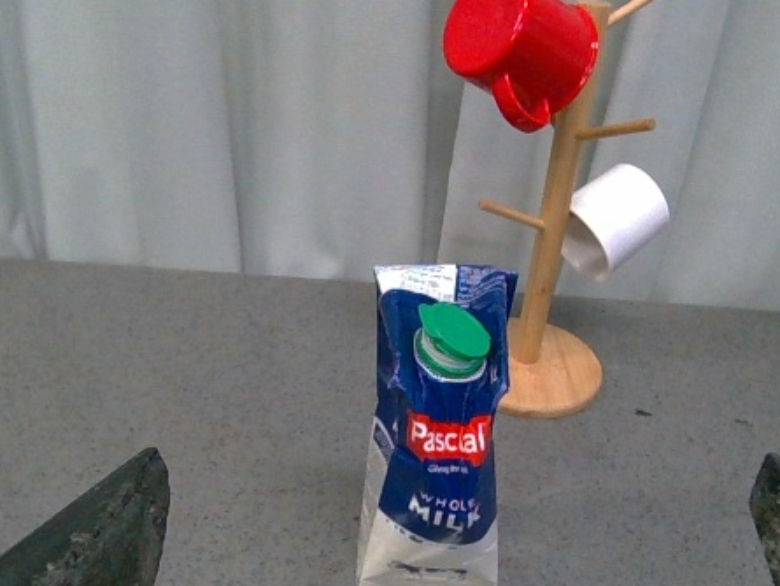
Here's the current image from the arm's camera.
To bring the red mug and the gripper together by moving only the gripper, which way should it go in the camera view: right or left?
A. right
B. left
A. right
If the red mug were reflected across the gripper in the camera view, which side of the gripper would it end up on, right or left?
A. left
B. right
A. left
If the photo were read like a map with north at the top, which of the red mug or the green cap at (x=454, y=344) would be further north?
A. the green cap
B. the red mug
B. the red mug
